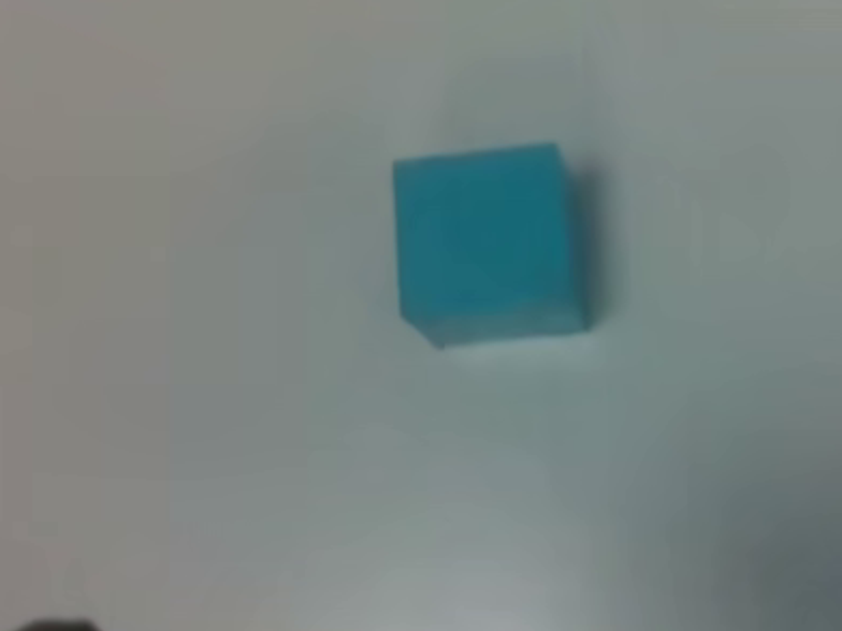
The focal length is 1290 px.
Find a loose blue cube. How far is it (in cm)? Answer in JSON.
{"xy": [486, 243], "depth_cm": 29.6}
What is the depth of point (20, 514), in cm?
33.1
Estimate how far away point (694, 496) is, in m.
0.32
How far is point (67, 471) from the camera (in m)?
0.33
